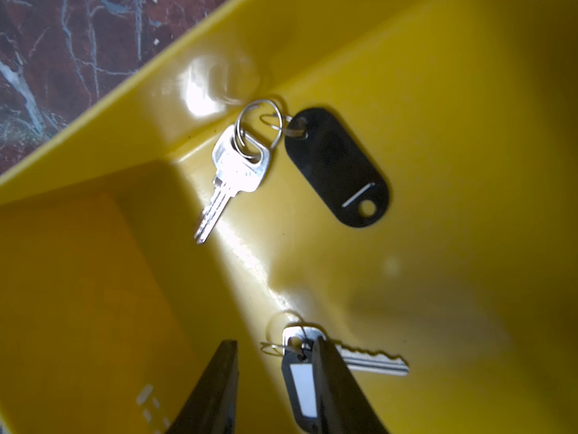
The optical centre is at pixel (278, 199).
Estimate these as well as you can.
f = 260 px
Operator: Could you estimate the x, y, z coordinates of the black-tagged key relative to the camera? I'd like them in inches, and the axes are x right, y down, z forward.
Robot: [0.8, -0.7, 4.1]
